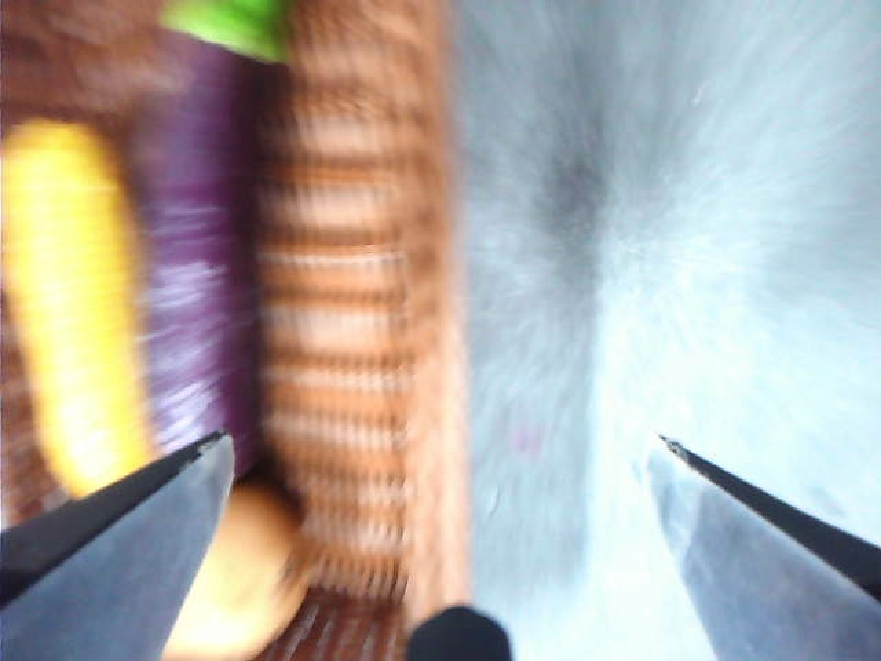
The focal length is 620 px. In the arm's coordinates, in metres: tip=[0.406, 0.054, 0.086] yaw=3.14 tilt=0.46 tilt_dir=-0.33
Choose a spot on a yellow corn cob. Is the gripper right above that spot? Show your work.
Yellow corn cob: pixel (69, 260)
Going straight down, the gripper lands at: (548, 361)
Gap right in the image ≈ -0.138 m
Gap up in the image ≈ 0.031 m
Image right, in the arm's axes = (cos(yaw), sin(yaw)) = (cos(3.14), sin(3.14)) = (-1.000, 0.002)
Image up, in the arm's axes = (-sin(yaw), cos(yaw)) = (-0.002, -1.000)
Move = gap right × image right + gap up × image up = -0.138 × (-1.000, 0.002) + 0.031 × (-0.002, -1.000) = (0.138, -0.031) m
Target = tip + move = (0.406, 0.054) + (0.138, -0.031) = (0.544, 0.023) m
Distance to move = √(0.138² + (-0.031)²) = 0.141 m
Lined up (within 0.02 m)? 0.141 ≥ 0.02, so no
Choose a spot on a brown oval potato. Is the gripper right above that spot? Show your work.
Brown oval potato: pixel (252, 579)
Going straight down, the gripper lands at: (548, 361)
Gap right in the image ≈ 0.014 m (measured in the arm's xy plane; from this camera angle, the point appears left of the landing spot)
Gap up in the image ≈ 0.020 m (measured in the arm's xy plane; from this camera angle, the point appears below the landing spot)
Image right, in the arm's axes = (cos(yaw), sin(yaw)) = (cos(3.14), sin(3.14)) = (-1.000, 0.002)
Image up, in the arm's axes = (-sin(yaw), cos(yaw)) = (-0.002, -1.000)
Move = gap right × image right + gap up × image up = 0.014 × (-1.000, 0.002) + 0.020 × (-0.002, -1.000) = (-0.014, -0.020) m
Target = tip + move = (0.406, 0.054) + (-0.014, -0.020) = (0.392, 0.034) m
Distance to move = √((-0.014)² + (-0.020)²) = 0.024 m
Lined up (within 0.02 m)? 0.024 ≥ 0.02, so no
